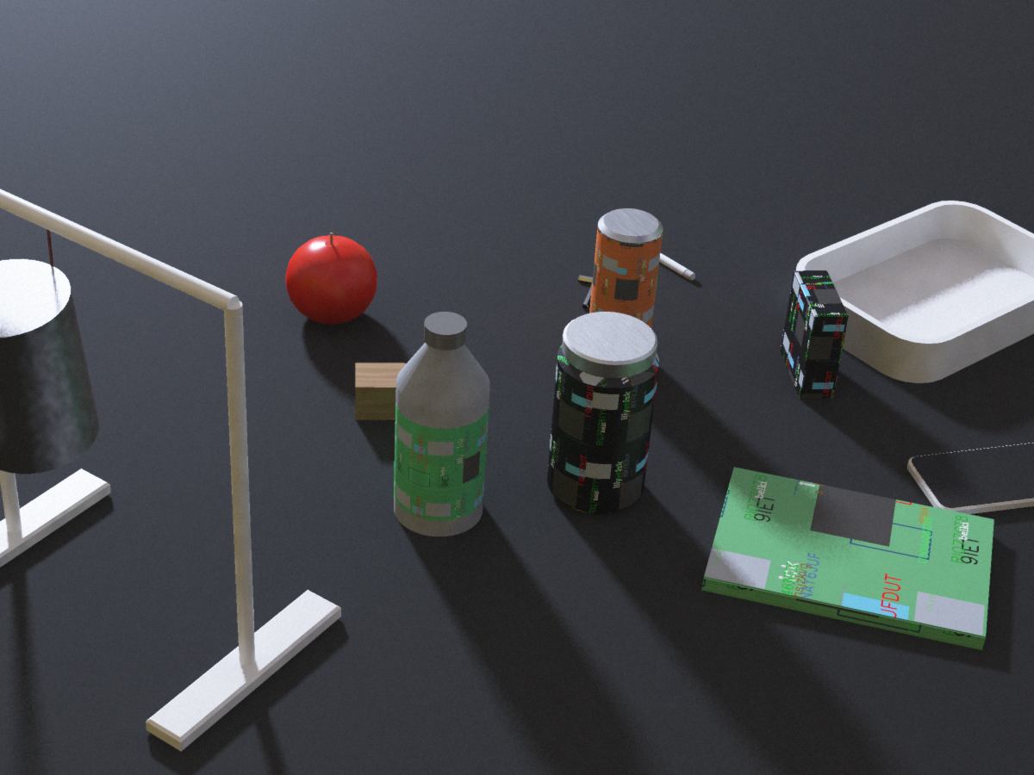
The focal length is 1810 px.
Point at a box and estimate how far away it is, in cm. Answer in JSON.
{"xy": [813, 334], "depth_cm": 146.8}
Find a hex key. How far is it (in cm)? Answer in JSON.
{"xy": [588, 295], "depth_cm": 161.0}
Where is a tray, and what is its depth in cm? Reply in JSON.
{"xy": [932, 289], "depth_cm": 165.6}
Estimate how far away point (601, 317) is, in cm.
133.0
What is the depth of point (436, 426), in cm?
127.6
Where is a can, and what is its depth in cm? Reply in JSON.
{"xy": [626, 263], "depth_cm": 145.5}
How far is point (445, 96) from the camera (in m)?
1.934
